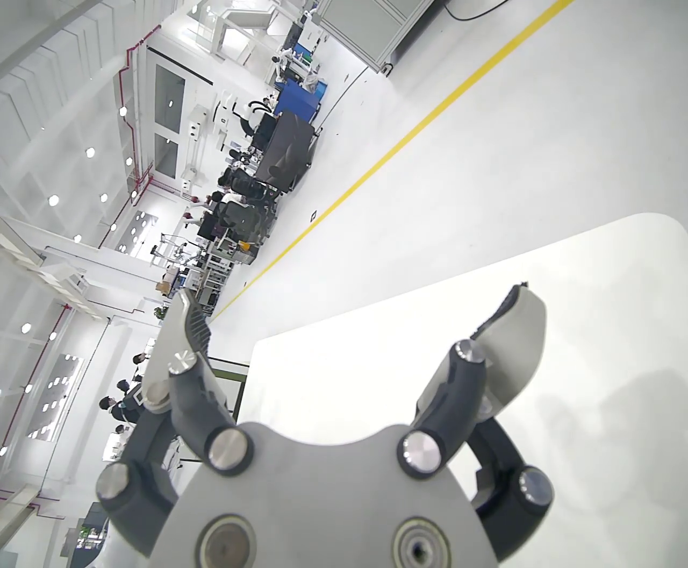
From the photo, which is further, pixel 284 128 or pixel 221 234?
pixel 221 234

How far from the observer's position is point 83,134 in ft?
12.174

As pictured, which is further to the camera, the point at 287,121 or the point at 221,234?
the point at 221,234

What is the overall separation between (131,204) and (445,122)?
620.6cm

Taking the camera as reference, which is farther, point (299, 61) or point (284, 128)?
point (299, 61)

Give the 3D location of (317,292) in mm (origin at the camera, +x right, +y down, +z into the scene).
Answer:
(-172, 156, 1891)

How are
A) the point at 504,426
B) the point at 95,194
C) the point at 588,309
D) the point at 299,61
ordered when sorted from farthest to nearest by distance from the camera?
the point at 95,194, the point at 299,61, the point at 504,426, the point at 588,309

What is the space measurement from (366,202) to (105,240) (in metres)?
5.783

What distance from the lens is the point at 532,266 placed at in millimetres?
241

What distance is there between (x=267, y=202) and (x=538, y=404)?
341.4cm

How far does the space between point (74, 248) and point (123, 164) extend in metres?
2.128

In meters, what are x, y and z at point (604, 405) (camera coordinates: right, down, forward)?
(0.191, 0.097, 0.163)

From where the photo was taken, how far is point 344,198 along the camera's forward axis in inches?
82.58

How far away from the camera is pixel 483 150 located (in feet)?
3.745

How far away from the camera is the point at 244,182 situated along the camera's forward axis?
3.065 meters

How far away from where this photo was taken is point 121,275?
393.5 centimetres

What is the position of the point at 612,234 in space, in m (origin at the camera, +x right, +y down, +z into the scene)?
(0.224, -0.030, 0.191)

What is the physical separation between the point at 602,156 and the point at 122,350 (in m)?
6.900

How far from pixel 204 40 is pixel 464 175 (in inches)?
193.02

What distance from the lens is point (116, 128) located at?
4172 millimetres

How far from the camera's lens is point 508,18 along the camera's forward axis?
1301 millimetres

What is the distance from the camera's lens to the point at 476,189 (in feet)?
3.610

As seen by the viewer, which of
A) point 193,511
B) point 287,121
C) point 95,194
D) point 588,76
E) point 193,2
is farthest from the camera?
point 95,194
